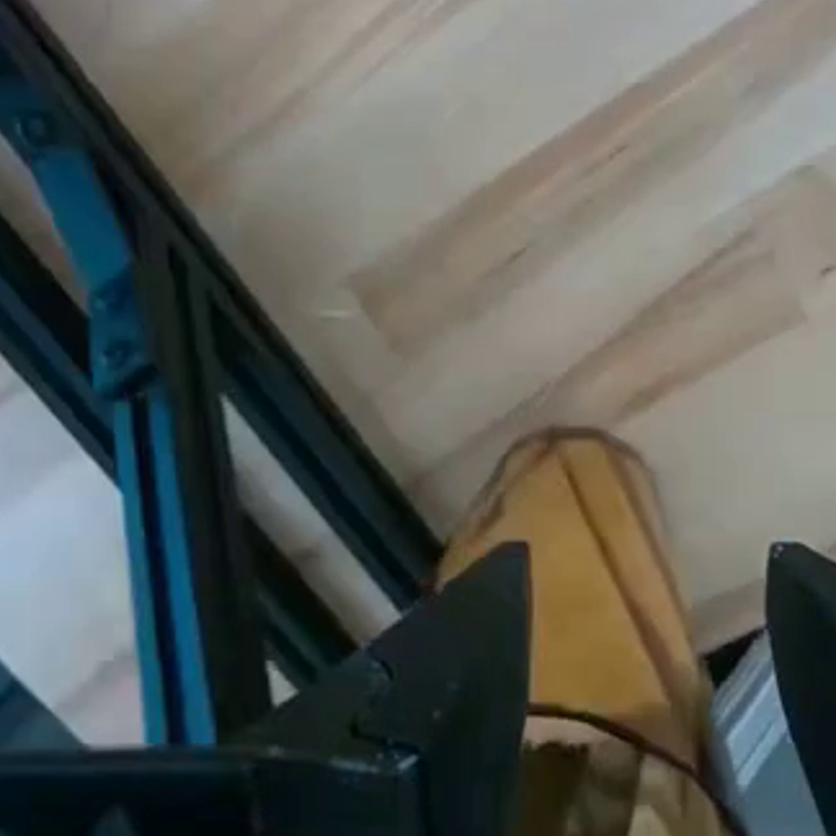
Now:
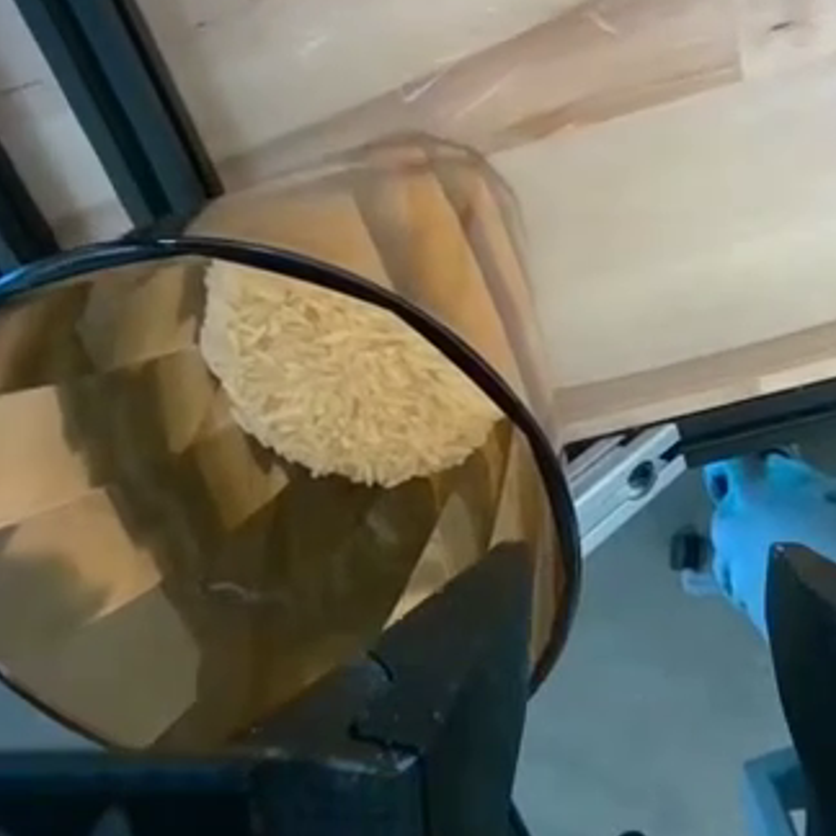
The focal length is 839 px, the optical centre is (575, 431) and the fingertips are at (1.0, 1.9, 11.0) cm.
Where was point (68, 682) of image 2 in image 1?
out of view
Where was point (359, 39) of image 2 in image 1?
[490, 371]
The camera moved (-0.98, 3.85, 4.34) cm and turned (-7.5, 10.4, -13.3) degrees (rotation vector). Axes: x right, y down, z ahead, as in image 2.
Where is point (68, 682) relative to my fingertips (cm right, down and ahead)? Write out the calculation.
Same point in image 1: out of view, so can't triangulate
Depth ~ 12.9 cm
Right of the camera = (x - centre x) * depth / focal length = (68 - 575) * 12.9 / 839 = -7.8 cm
Down from the camera = (y - centre y) * depth / focal length = (682 - 431) * 12.9 / 839 = 3.9 cm
From the fingertips = (right, down, depth) - fingertips = (-7.8, 3.9, 12.9) - (1.0, 1.9, 11.0) = (-8.8, 2.0, 1.9) cm
Between the fingers? no
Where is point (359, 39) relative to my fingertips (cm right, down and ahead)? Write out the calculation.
Same point in image 1: (490, 371)
Lens distortion: small
Corrected for the turn = (490, 371) rotated by (7.5, -10.4, 13.3) degrees = (360, 218)
Disparity in y = 218 - 39 = 179 px
Pixels from centre = 218 - 431 = -213 px
Depth = (focal length * move down - pixels from centre * move ahead) / disparity = (839 * 3.85 - (-213) * 4.34) / 179 = (3230.15 - (-924.42)) / 179 = 4154.57 / 179 = 23.2 cm
Right of the camera = (x - centre x) * depth / focal length = (359 - 575) * 23.2 / 839 = -6.0 cm
Down from the camera = (y - centre y) * depth / focal length = (39 - 431) * 23.2 / 839 = -10.8 cm
From the fingertips = (right, down, depth) - fingertips = (-6.0, -10.8, 23.2) - (1.0, 1.9, 11.0) = (-7.0, -12.7, 12.2) cm
Between the fingers? no
